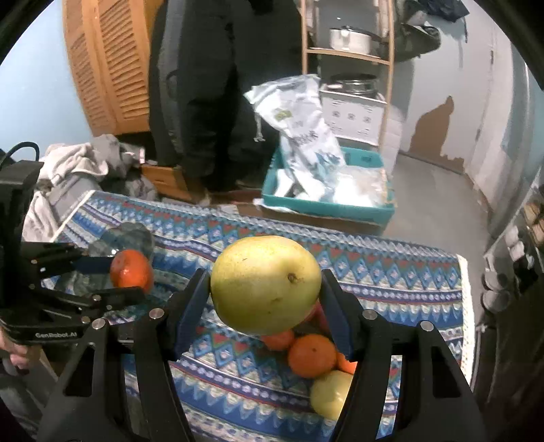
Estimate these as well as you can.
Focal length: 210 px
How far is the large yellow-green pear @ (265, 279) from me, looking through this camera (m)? 0.089 m
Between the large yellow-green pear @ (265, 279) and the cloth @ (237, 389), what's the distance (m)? 0.263 m
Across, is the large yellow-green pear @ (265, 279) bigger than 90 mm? no
